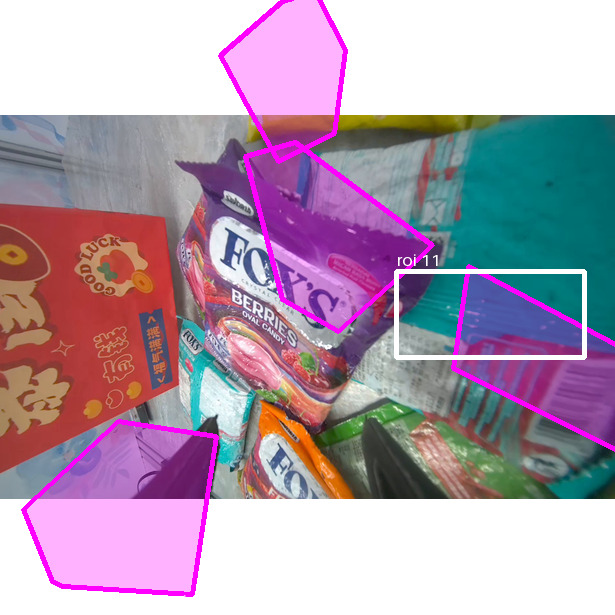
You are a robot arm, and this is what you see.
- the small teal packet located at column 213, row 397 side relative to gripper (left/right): Left
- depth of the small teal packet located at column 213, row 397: 22.5 centimeters
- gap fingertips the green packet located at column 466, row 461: 9.9 centimeters
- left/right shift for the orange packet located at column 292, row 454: 0.3 centimeters right
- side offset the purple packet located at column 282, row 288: 0.3 centimeters left
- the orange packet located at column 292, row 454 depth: 16.9 centimeters
